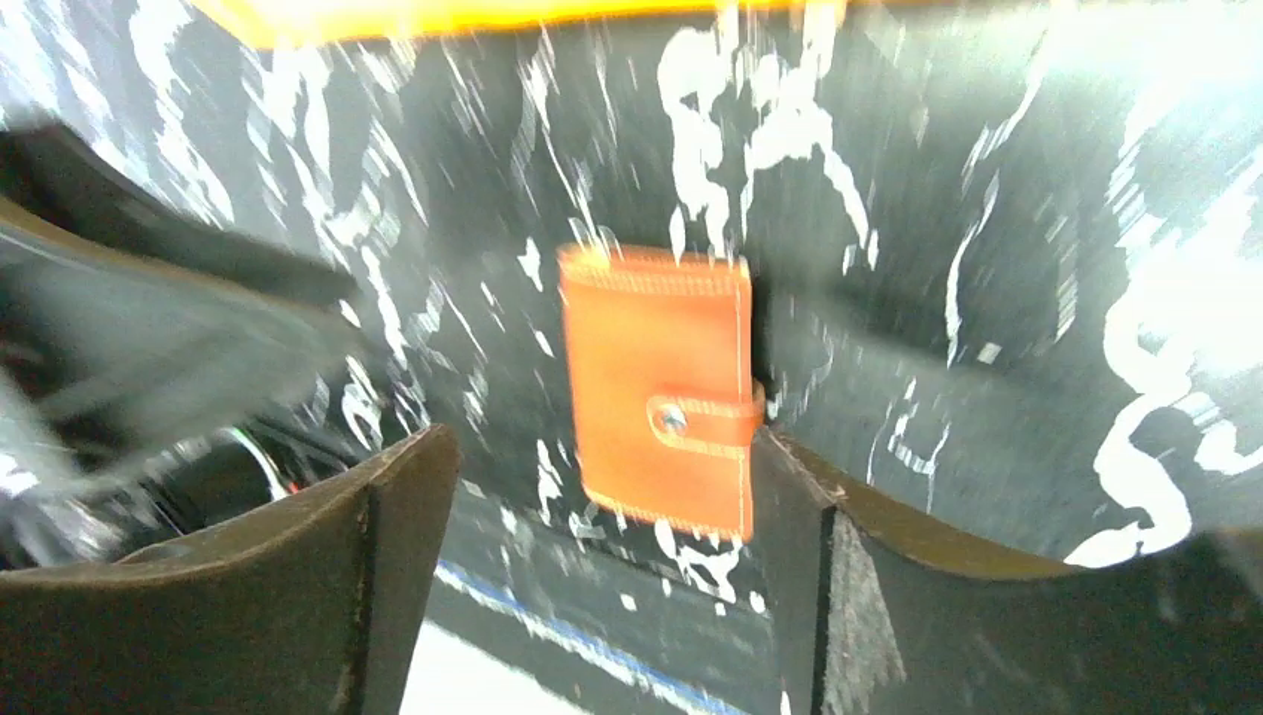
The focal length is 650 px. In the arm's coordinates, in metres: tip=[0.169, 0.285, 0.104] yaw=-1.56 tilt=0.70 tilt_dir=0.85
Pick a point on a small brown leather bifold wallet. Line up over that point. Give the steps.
Small brown leather bifold wallet: pixel (665, 388)
Where the gripper would land: (732, 333)
Offset right in the picture ≈ -0.023 m
Offset up in the picture ≈ -0.025 m
Picture right, in the arm's axes = (cos(yaw), sin(yaw)) = (cos(-1.56), sin(-1.56)) = (0.011, -1.000)
Picture up, in the arm's axes = (-sin(yaw), cos(yaw)) = (1.000, 0.011)
Move = offset right × picture right + offset up × picture up = -0.023 × (0.011, -1.000) + (-0.025) × (1.000, 0.011) = (-0.025, 0.023) m
Goal = tip + move = (0.169, 0.285) + (-0.025, 0.023) = (0.144, 0.308) m
Length of the move = √((-0.025)² + 0.023²) = 0.034 m
Lined up already (within 0.02 m)? 0.034 ≥ 0.02, so no
